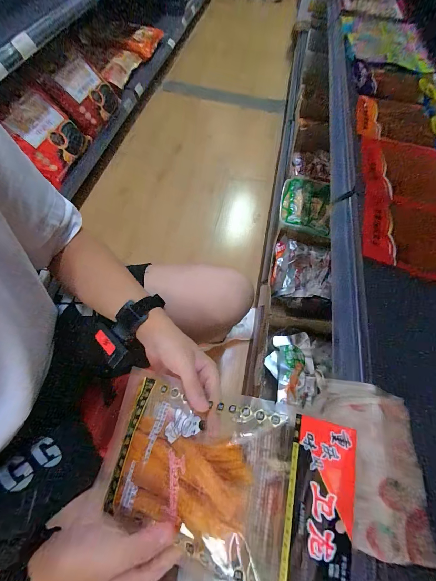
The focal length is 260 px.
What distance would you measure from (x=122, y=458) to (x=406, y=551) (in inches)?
10.74

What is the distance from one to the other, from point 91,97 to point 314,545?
131.4cm

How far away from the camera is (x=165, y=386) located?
12.01 inches

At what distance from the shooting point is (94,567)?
22.4 cm

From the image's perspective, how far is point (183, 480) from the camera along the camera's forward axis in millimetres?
249

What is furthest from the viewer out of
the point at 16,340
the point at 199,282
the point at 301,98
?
the point at 301,98

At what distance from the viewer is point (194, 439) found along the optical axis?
264mm

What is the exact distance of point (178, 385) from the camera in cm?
30.3

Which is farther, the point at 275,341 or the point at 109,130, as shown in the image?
the point at 109,130

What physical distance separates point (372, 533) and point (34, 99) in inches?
49.71

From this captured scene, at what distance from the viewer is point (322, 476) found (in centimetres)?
21.9

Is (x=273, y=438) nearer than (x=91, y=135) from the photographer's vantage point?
Yes

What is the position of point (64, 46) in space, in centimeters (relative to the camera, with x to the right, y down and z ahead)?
(-53.4, -85.4, 82.7)

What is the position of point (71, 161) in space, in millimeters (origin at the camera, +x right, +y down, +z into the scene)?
(-533, -474, 894)

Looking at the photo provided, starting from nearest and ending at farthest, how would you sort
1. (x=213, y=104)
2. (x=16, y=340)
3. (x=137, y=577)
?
(x=137, y=577)
(x=16, y=340)
(x=213, y=104)

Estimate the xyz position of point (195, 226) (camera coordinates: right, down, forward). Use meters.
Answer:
(-0.126, -0.374, 1.445)

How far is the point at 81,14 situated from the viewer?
2.844 ft

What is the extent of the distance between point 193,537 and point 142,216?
1.426 meters

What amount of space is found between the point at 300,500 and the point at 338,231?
706mm

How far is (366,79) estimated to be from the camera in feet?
2.197

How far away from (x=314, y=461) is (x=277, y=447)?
0.106 feet

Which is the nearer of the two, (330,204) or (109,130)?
(330,204)

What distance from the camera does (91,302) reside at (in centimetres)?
37.5
